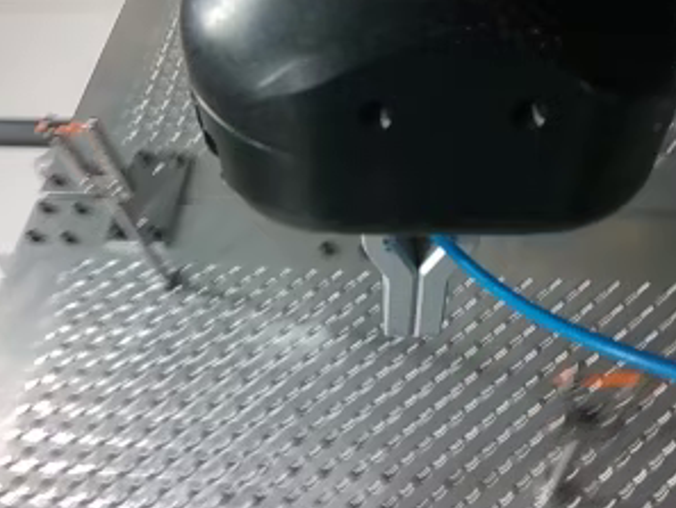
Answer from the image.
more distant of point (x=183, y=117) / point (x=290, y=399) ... point (x=183, y=117)
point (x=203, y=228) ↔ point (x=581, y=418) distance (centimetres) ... 31.8
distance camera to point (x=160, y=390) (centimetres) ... 48.4
